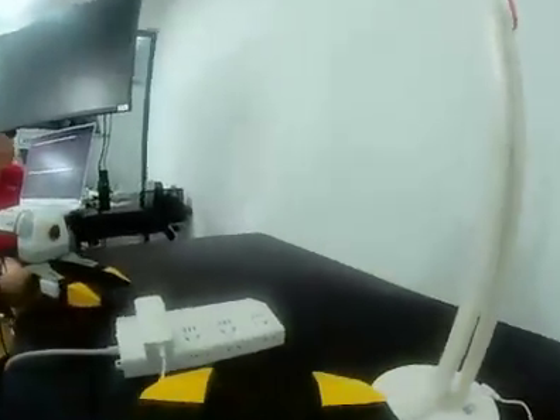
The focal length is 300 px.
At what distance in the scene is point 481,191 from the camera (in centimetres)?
44.6

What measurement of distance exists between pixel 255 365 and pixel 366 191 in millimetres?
478

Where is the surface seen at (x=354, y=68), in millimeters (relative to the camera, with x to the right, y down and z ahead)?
(184, -349, 662)

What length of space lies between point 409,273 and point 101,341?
1.870 ft

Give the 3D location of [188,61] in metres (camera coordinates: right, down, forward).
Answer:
(-0.533, -0.912, 1.596)

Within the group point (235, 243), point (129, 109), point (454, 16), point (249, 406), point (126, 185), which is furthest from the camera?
point (126, 185)

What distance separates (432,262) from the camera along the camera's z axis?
534 millimetres

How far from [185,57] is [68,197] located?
4.334 ft

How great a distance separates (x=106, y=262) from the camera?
0.608 m

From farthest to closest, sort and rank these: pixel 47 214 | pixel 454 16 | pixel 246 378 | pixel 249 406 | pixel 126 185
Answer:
1. pixel 126 185
2. pixel 454 16
3. pixel 47 214
4. pixel 246 378
5. pixel 249 406

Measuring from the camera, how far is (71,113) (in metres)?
0.651

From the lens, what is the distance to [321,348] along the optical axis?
0.345 m

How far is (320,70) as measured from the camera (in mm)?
756

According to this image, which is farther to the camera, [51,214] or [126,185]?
[126,185]

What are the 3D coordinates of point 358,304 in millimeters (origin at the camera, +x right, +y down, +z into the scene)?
(135, 159, 479)

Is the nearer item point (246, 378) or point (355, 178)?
point (246, 378)

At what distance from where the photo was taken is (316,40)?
0.757m

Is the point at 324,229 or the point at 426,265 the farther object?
the point at 324,229

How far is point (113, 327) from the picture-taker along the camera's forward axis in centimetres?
34.7

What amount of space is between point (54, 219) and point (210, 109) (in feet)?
3.645

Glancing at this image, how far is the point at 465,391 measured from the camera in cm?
20.6

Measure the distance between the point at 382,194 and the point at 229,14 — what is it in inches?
44.07

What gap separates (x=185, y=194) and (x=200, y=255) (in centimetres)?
100.8
